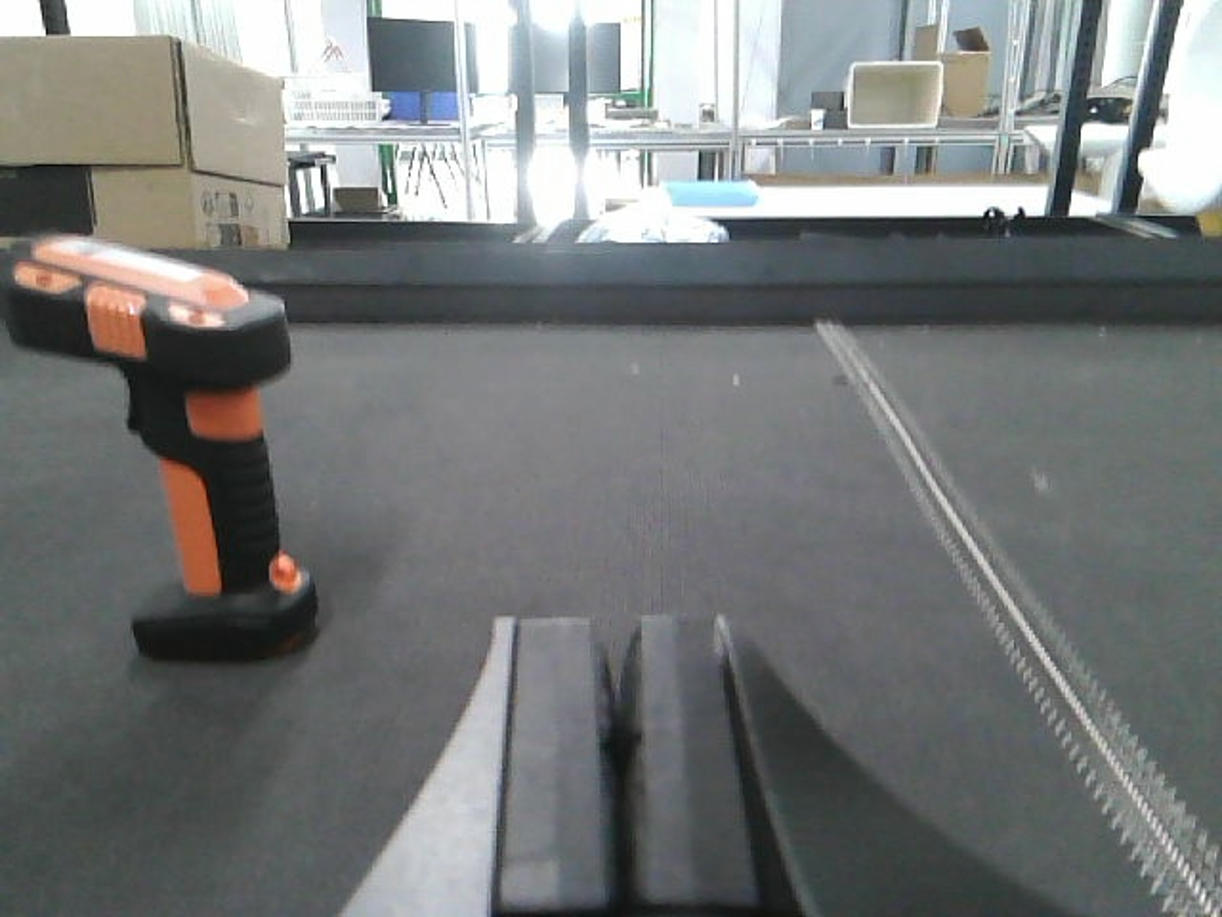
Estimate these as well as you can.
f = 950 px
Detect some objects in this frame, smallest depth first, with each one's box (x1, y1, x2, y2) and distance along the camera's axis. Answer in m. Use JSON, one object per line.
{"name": "orange and black cordless drill", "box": [0, 235, 317, 661], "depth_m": 0.364}
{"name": "brown cardboard box", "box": [0, 36, 286, 185], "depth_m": 0.994}
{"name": "brown cardboard box", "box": [0, 166, 288, 248], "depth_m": 1.035}

